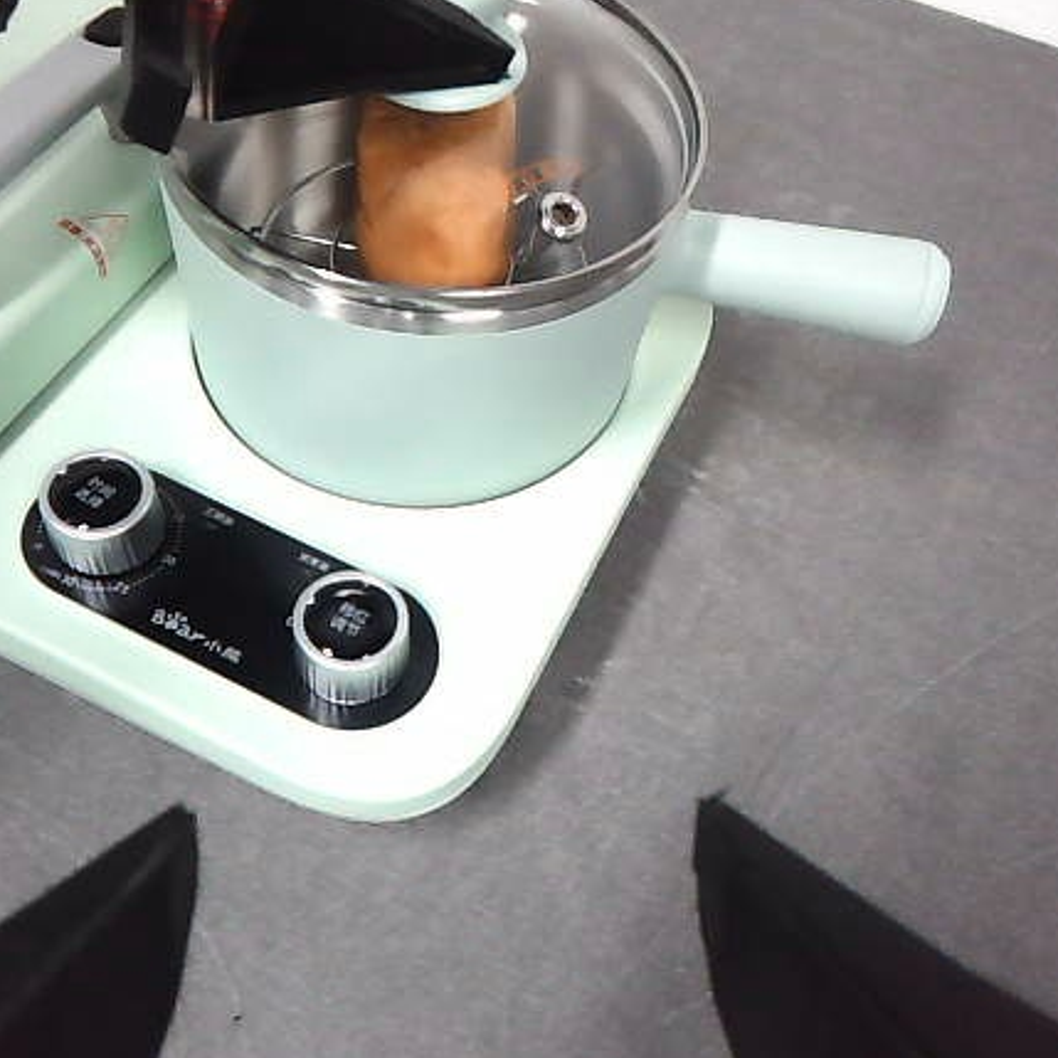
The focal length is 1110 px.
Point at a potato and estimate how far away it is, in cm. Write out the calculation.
Pixel: (437, 193)
Endpoints: (358, 193), (511, 193)
Apparent size = 511 - 358 = 153 px
True size ≈ 4.6 cm
Depth = focal length × true size / apparent size = 1110 × 4.6 / 153 = 33.4 cm
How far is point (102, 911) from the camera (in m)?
0.095
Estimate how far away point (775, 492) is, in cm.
44.0
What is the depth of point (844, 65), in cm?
59.5
